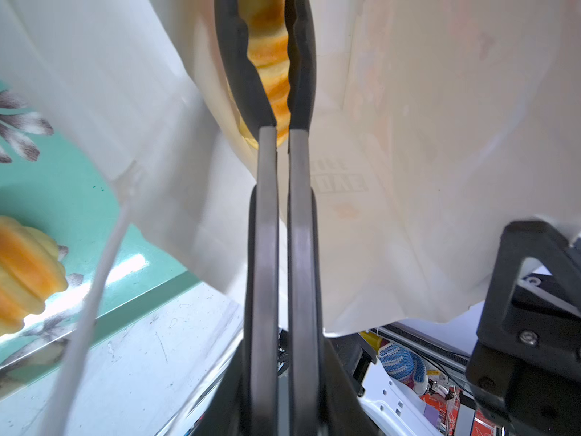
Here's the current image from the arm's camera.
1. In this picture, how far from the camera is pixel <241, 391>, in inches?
2.6
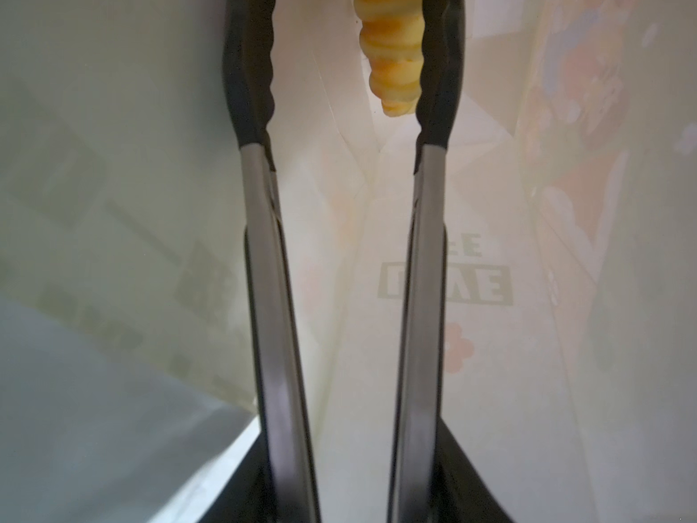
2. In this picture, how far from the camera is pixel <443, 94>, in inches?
3.4
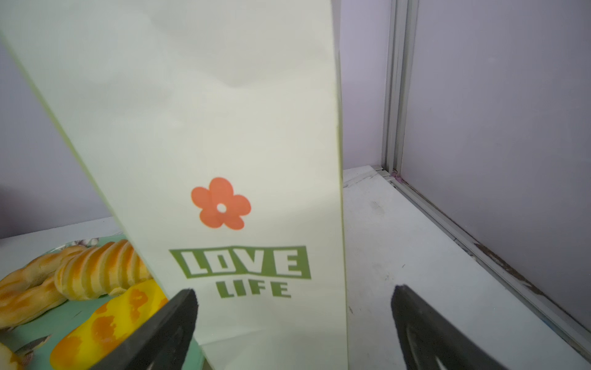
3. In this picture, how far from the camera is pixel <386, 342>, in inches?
7.1
